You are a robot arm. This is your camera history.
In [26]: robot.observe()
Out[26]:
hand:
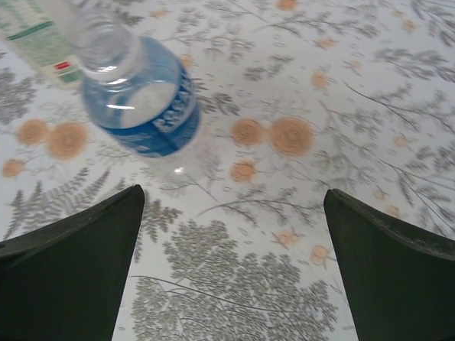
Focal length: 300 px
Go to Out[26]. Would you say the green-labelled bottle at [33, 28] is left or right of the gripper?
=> Left.
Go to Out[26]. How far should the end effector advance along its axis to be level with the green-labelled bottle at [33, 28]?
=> 14.9 centimetres.
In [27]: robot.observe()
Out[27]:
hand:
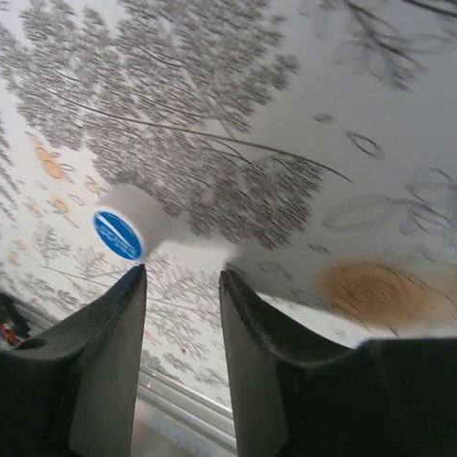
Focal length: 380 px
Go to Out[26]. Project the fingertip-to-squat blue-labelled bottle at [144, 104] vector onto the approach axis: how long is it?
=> 4.0 centimetres.
